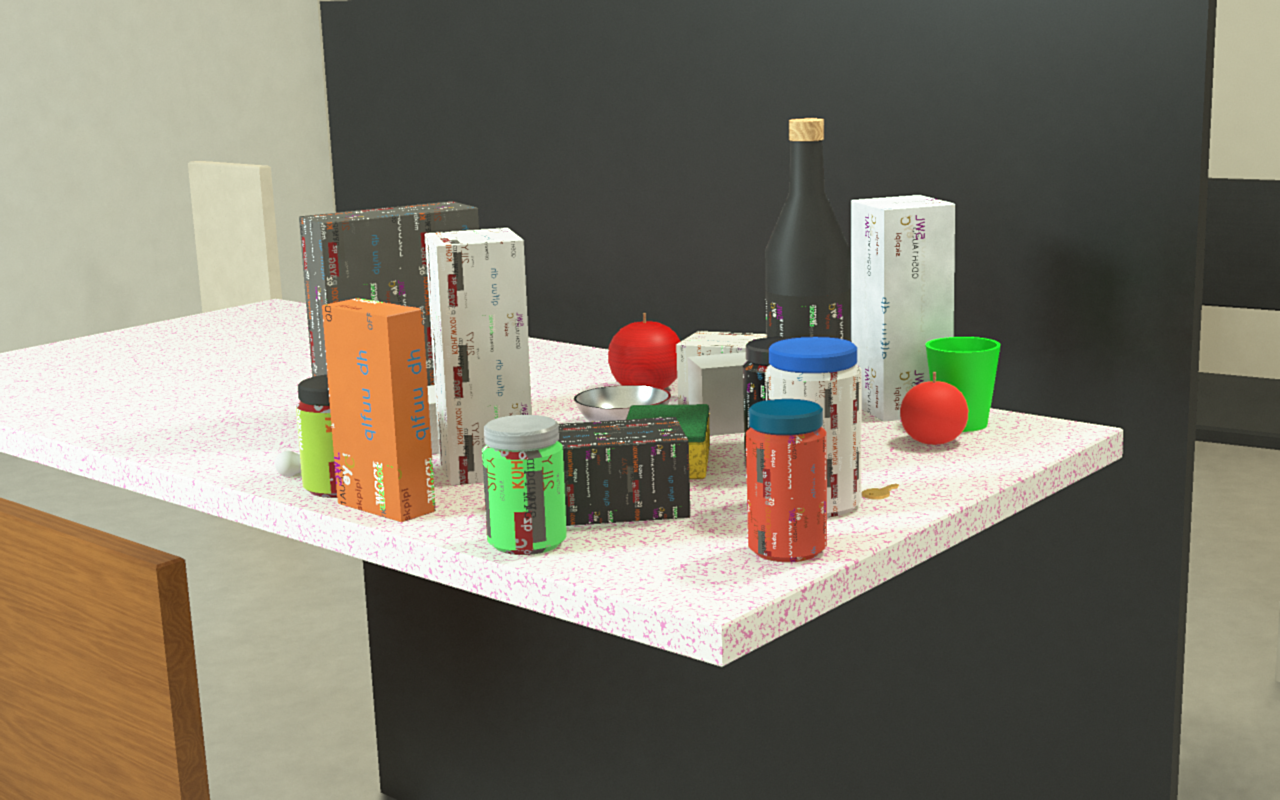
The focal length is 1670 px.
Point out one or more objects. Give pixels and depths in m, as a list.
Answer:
- jar (786, 480): 1.230 m
- cup (967, 372): 1.567 m

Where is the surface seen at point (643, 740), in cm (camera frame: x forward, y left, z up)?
(228.4, -0.5, -46.4)

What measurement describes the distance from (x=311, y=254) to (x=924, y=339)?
59.5 centimetres

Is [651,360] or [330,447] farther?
[651,360]

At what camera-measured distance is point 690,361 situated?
1628 mm

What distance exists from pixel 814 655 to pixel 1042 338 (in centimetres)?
52.2

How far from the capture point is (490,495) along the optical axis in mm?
1282

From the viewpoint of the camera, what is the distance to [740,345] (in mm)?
1667

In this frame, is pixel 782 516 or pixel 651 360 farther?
pixel 651 360

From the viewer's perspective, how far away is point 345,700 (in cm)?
306.6

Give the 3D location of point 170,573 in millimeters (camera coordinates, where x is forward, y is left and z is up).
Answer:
(2265, 635, -235)

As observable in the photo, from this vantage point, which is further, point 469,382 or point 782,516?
point 469,382

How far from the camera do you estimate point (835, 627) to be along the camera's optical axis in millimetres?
2025

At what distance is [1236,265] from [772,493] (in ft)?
7.62

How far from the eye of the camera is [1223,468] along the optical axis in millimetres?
4290

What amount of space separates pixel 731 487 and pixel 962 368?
277mm

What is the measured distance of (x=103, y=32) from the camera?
5173 millimetres

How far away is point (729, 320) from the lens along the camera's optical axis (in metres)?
2.03
